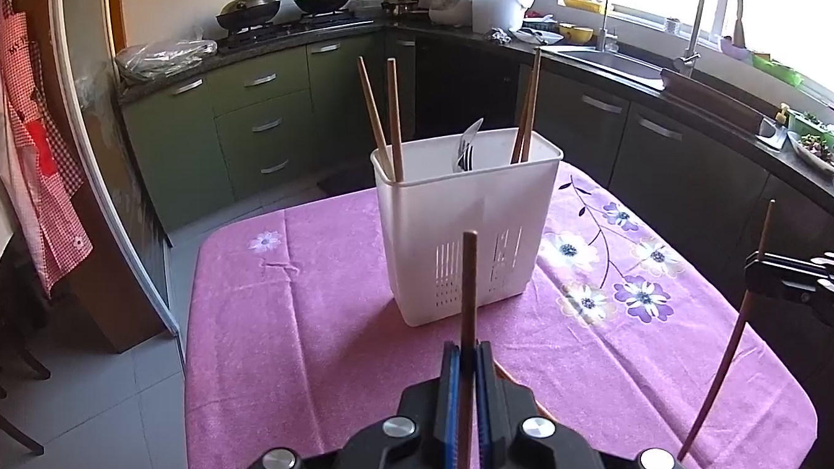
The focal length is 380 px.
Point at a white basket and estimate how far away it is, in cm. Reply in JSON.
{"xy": [501, 199], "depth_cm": 28.7}
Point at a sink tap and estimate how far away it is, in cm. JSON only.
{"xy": [683, 65], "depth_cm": 97.0}
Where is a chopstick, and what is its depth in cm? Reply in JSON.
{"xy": [381, 138], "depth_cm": 27.1}
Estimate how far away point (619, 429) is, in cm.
28.0
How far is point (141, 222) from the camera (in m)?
1.102
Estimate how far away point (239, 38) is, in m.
1.343
